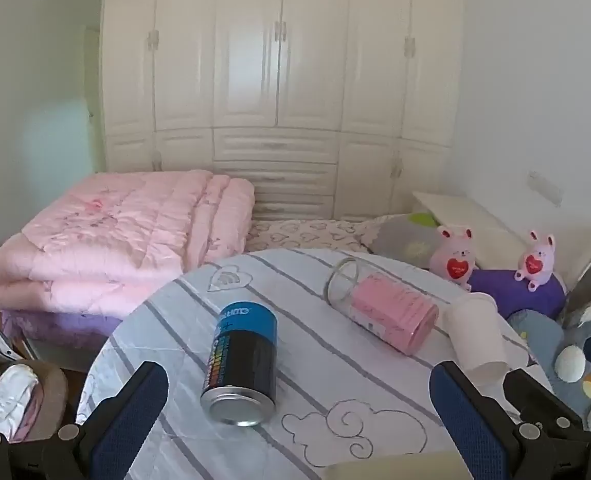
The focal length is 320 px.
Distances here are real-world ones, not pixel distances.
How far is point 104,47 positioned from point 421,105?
2.07 metres

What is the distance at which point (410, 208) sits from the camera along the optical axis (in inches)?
82.46

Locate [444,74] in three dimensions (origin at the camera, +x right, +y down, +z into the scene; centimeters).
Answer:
(94.6, -109.3, 168.5)

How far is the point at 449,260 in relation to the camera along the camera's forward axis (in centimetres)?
67.5

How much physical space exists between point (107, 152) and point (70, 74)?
1323 millimetres

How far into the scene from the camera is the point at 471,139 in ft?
5.41

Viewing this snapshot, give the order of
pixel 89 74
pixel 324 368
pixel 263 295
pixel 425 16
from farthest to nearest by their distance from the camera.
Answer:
pixel 89 74 → pixel 425 16 → pixel 263 295 → pixel 324 368

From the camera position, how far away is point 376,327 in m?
0.33

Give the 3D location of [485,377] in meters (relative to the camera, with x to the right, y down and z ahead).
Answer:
(0.205, 0.142, 0.272)

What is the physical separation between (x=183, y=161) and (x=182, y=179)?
1.956 ft

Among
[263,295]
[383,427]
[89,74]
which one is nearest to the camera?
[383,427]

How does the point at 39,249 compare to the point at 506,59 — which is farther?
the point at 506,59

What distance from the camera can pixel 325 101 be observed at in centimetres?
178.8

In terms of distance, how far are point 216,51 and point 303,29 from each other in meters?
0.52

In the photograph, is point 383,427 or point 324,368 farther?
point 324,368

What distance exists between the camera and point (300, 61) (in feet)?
5.50

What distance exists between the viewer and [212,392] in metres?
0.22

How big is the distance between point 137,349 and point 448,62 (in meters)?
2.19

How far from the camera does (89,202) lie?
1.13 metres

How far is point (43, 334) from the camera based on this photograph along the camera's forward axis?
0.81 m

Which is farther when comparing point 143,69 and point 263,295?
point 143,69

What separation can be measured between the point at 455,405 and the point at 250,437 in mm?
212

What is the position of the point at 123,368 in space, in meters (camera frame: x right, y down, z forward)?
(-0.185, 0.132, 0.283)
